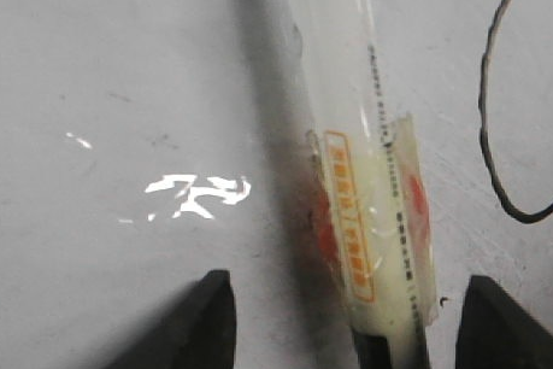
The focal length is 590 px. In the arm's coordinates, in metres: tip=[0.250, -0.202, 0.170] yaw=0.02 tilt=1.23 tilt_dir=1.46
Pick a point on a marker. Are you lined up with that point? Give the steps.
Marker: at (348, 148)
Going straight down, the gripper lands at: (346, 316)
Gap right in the picture: about -0.011 m
Gap up in the picture: about 0.017 m
Picture right, in the arm's axes = (cos(yaw), sin(yaw)) = (cos(0.02), sin(0.02)) = (1.000, 0.020)
Picture up, in the arm's axes = (-sin(yaw), cos(yaw)) = (-0.020, 1.000)
Move = gap right * picture right + gap up * picture up = -0.011 * (1.000, 0.020) + 0.017 * (-0.020, 1.000) = (-0.011, 0.017) m
Target = tip + move = (0.250, -0.202) + (-0.011, 0.017) = (0.239, -0.185) m
Length of the move = sqrt((-0.011)^2 + 0.017^2) = 0.02025 m
Lined up (within 0.02 m)? 0.02025 >= 0.02, so no
